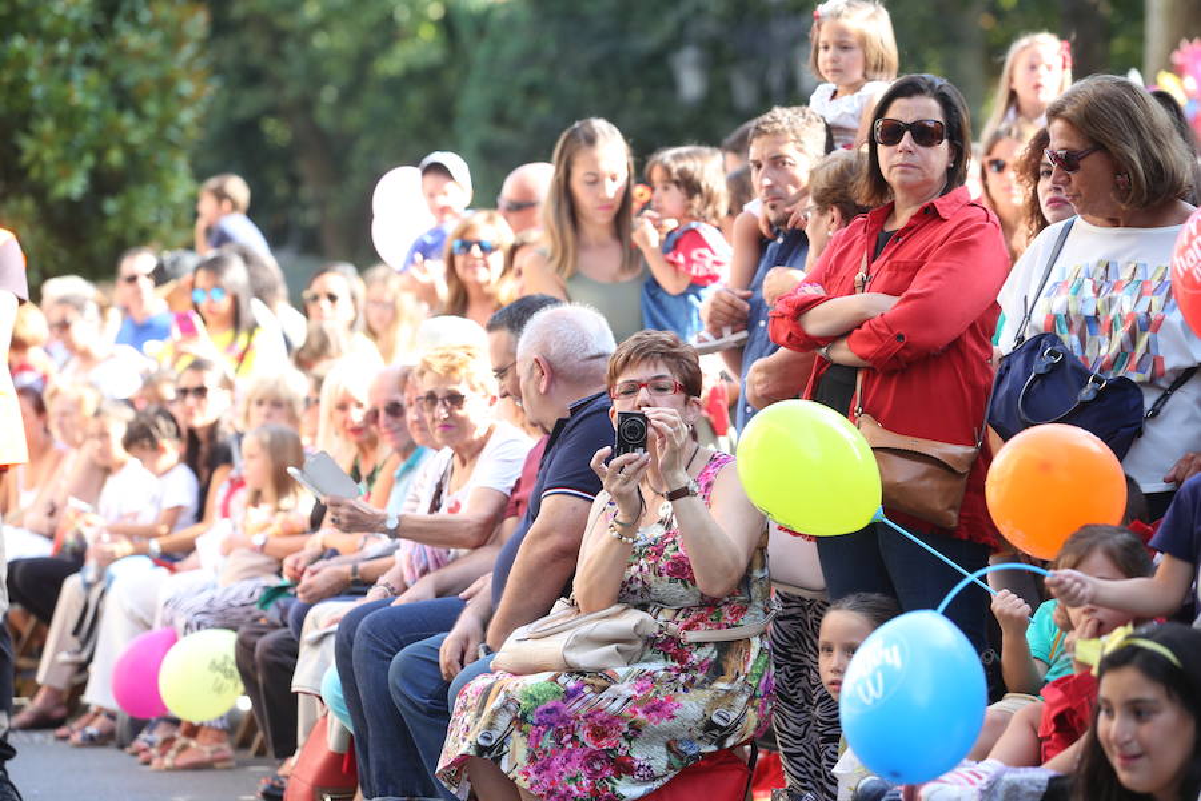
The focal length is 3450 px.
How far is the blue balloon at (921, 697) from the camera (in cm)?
691.8
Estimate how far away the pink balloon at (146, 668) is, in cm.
1464.8
